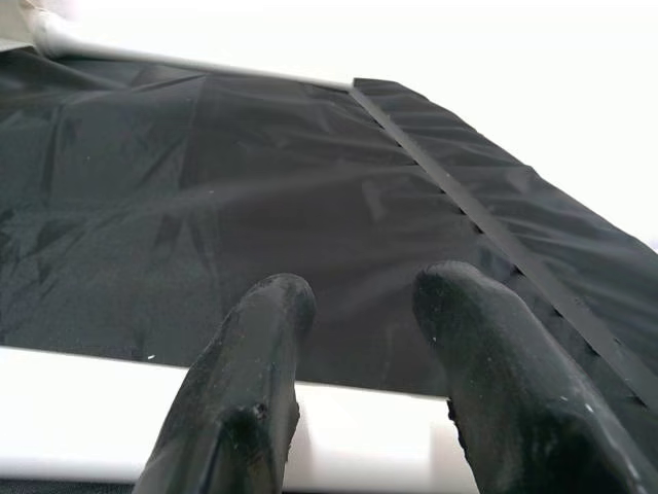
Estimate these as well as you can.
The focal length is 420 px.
which farther point (x=44, y=203) or point (x=250, y=327): point (x=44, y=203)
estimated 3D distance, point (x=250, y=327) to point (x=231, y=376) (millimetres): 11
depth reading for point (x=110, y=201) (millimetres): 229
proximity winner point (x=171, y=151) vs point (x=320, y=55): point (x=171, y=151)
